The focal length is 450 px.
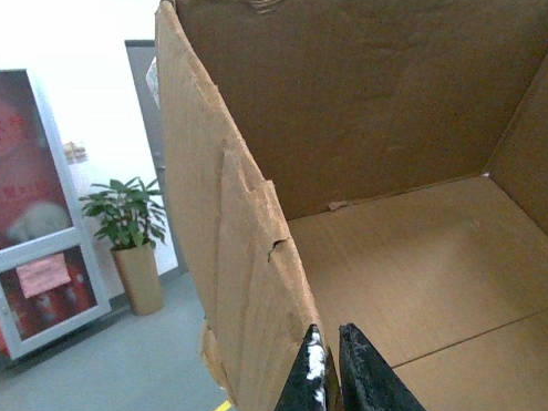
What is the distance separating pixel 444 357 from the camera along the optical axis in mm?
295

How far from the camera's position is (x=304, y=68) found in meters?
0.28

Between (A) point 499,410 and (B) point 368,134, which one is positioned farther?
(B) point 368,134

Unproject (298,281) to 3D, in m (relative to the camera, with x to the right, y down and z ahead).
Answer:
(0.006, 0.018, 0.104)

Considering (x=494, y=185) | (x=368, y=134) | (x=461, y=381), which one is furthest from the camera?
(x=494, y=185)

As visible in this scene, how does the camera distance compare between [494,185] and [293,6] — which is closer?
[293,6]

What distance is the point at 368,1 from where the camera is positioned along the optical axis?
26.3 centimetres

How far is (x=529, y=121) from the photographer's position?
37.6 cm

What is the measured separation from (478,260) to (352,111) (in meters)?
0.17

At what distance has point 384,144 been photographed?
0.35m

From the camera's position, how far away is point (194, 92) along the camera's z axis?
176 millimetres

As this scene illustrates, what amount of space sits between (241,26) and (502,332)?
272 millimetres

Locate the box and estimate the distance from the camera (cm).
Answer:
(428, 260), 35.6 cm

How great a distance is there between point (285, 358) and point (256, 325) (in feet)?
0.10

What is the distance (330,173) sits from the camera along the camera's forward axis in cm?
36.0

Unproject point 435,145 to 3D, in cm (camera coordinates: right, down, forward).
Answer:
(13.8, -5.1, 37.7)

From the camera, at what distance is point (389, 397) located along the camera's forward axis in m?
0.07

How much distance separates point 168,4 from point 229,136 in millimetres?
109
